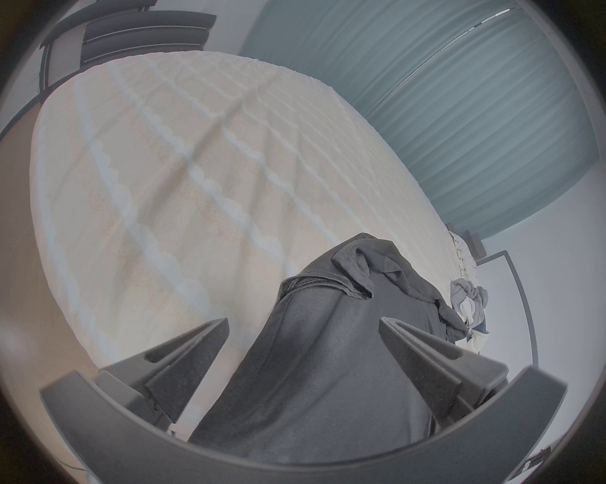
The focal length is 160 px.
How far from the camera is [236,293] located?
122mm

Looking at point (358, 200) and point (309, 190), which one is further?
point (358, 200)

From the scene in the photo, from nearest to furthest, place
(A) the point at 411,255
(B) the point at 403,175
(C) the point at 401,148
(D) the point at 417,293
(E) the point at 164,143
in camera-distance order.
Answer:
(E) the point at 164,143 → (D) the point at 417,293 → (A) the point at 411,255 → (B) the point at 403,175 → (C) the point at 401,148

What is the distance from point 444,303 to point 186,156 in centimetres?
57.6

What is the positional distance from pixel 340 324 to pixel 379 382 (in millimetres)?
108

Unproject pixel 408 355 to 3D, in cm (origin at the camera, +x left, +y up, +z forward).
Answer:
(-4.8, -5.2, 5.6)

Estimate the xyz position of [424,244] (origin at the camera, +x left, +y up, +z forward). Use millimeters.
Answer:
(-397, -8, 459)

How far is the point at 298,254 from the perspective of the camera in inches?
6.73

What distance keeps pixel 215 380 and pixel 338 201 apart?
261 millimetres

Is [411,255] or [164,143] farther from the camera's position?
[411,255]

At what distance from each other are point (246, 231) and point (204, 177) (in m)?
0.071

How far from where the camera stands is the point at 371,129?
0.844 meters

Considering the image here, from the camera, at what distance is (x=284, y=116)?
0.908 feet

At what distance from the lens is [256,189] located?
17.2 centimetres

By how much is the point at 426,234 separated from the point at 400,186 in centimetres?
21.5

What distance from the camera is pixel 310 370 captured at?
0.385ft

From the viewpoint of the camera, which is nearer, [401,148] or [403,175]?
[403,175]

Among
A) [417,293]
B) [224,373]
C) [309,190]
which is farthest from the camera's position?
[417,293]

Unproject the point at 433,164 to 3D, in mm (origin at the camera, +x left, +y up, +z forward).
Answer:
(-1152, 676, 1114)

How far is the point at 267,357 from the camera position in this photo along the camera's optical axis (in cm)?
10.3

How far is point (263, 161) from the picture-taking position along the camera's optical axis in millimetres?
194

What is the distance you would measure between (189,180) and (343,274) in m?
0.188

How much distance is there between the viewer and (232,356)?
0.328 feet
